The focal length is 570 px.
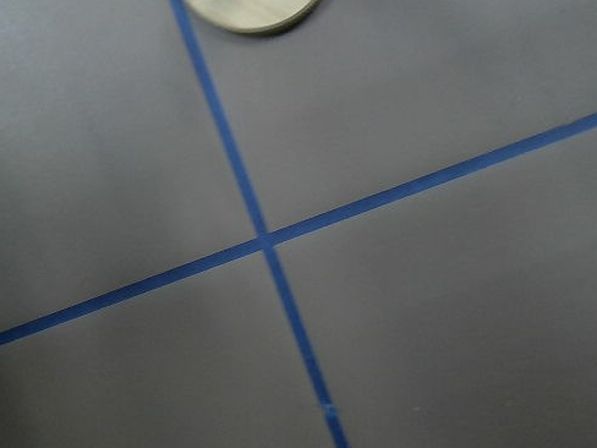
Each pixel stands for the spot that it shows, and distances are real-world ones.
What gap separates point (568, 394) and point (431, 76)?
0.810ft

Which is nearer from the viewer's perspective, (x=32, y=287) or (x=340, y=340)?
(x=340, y=340)

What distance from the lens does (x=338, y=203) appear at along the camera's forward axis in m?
0.42

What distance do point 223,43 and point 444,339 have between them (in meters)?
0.28

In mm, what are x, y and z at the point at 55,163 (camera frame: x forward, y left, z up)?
(447, 191, 48)

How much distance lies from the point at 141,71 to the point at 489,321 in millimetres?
321

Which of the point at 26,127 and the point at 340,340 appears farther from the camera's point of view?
the point at 26,127

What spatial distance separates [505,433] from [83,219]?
0.35 metres

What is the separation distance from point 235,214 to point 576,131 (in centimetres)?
25.2

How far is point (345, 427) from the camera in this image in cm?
42.1

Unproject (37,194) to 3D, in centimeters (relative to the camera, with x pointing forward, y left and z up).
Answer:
(44.9, 20.7, 2.4)

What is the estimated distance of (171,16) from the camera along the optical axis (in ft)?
1.43

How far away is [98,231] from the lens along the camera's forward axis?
17.45 inches

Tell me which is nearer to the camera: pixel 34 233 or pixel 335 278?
pixel 335 278

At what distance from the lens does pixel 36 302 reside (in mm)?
449

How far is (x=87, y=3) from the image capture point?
1.457 ft

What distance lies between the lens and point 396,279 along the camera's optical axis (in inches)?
16.40

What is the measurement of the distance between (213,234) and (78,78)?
162mm

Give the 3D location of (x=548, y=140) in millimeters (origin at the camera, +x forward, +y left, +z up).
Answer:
(405, -177, 59)

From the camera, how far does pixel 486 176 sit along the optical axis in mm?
410

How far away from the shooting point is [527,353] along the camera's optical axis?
1.331ft
